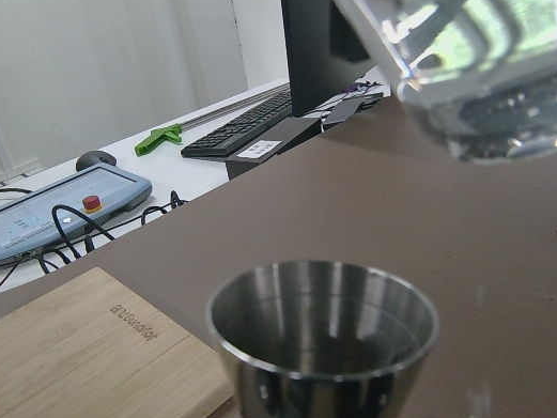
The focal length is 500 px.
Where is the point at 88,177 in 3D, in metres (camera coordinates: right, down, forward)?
(-0.393, -0.064, 1.019)

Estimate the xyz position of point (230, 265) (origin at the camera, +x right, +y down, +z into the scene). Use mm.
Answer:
(-50, 59, 519)

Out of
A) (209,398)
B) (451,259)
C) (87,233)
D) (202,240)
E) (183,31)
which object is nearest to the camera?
(209,398)

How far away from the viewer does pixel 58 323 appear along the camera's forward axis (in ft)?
1.47

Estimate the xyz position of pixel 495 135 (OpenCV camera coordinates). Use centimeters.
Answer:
(4.7, -1.6, 10.8)

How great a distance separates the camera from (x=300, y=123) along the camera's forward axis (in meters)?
1.01

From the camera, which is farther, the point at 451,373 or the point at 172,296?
the point at 172,296

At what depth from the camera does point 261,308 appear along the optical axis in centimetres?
16.7

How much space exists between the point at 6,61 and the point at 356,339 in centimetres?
248.2

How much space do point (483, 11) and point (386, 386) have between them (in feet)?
0.27

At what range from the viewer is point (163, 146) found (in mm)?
1212

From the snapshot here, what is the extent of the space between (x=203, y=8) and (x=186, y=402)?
2.19 m

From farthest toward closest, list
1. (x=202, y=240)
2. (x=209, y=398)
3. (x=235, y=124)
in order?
(x=235, y=124) > (x=202, y=240) > (x=209, y=398)

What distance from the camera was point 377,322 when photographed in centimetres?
16.1

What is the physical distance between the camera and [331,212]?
0.59 metres

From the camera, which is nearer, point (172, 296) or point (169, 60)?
point (172, 296)

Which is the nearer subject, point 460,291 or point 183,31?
point 460,291

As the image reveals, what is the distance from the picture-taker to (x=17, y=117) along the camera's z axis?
2.28m

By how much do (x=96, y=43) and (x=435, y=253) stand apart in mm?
2399

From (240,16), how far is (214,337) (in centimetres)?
222.6

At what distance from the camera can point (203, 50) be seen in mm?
2370

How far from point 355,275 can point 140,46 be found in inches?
104.22

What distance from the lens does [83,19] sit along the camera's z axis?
7.840 ft
